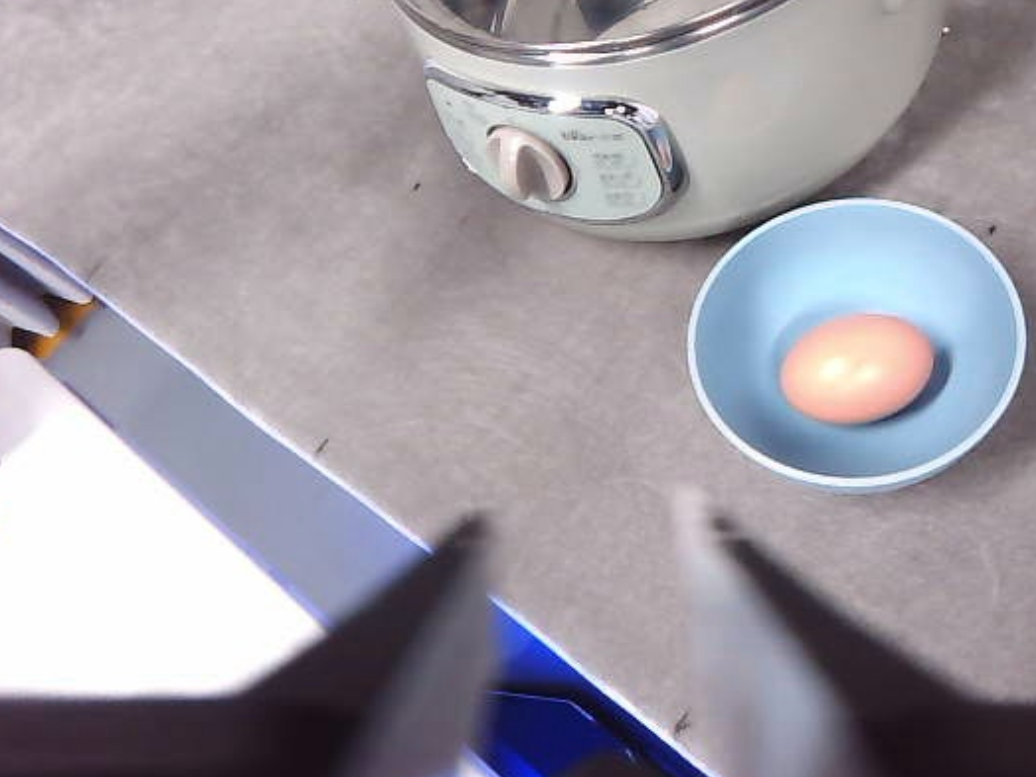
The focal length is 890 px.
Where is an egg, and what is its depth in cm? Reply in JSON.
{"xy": [855, 368], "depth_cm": 34.5}
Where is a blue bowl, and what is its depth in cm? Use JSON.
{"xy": [839, 258], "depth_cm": 37.3}
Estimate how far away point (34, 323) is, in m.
1.559
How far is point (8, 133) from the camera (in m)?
0.633
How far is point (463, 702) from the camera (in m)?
0.110
